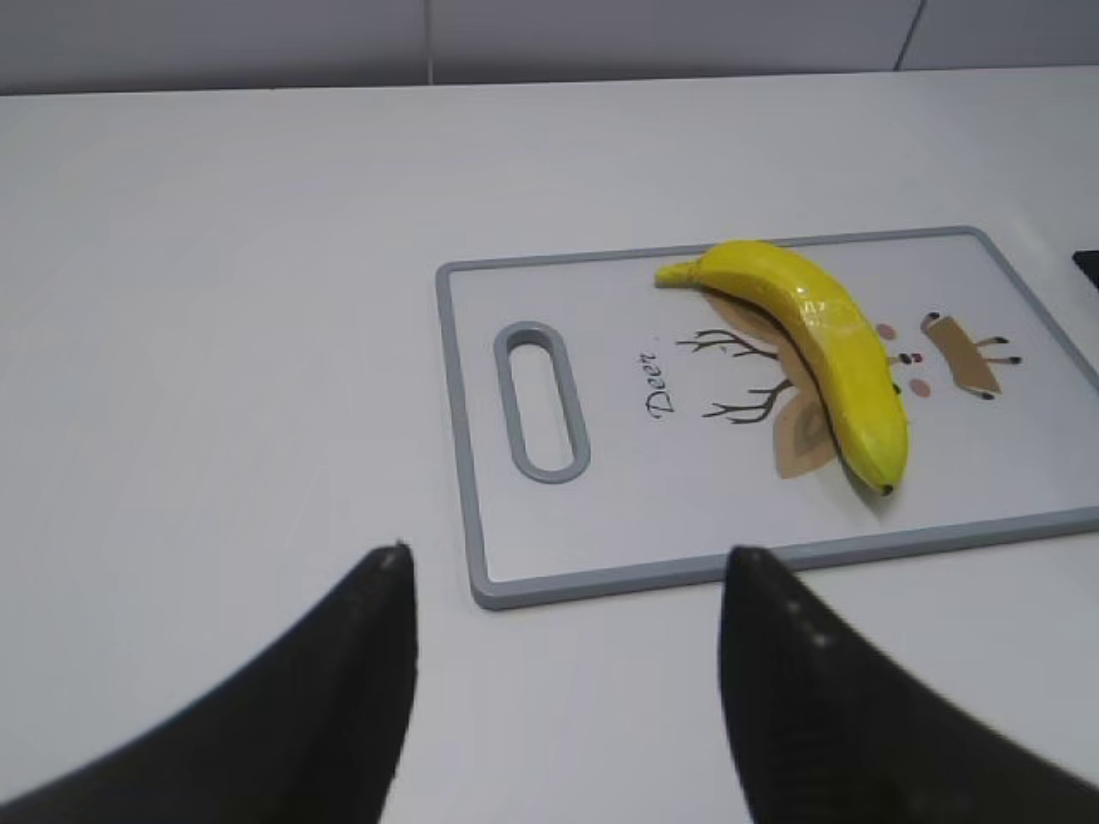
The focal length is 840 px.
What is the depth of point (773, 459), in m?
0.424
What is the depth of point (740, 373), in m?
0.462
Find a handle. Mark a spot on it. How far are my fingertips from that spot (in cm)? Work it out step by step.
Where the fingertips would meet: at (568, 615), depth: about 12.0 cm
Handle: at (524, 333), depth: about 47.7 cm
Forward = object depth - fingertip depth = 47.7 - 12.0 = 35.7 cm
Right of the fingertips: about -1.9 cm
Down from the fingertips: about -6.3 cm
Distance = sqrt(forward^2 + right^2 + down^2) = sqrt(35.7^2 + (-1.9)^2 + (-6.3)^2) = 36.3 cm
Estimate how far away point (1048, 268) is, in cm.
53.5
